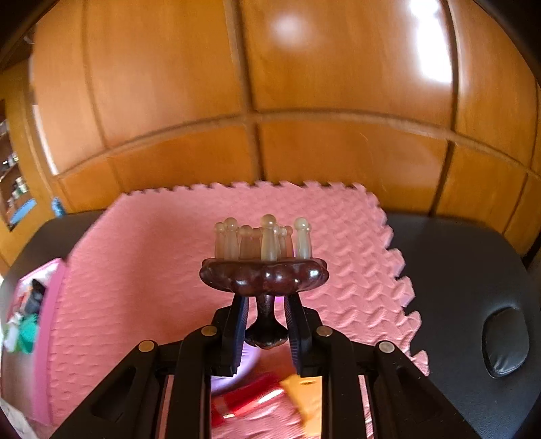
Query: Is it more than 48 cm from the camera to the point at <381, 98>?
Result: nope
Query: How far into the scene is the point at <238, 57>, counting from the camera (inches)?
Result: Its depth is about 9.5 in.
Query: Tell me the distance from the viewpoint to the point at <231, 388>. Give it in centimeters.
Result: About 12.8 cm.
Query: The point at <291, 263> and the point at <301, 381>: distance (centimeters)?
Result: I'd say 10.2 cm.
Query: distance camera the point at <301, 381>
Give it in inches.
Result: Looks like 4.9 in.
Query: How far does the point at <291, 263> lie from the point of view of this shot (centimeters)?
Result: 8.8 cm or so.
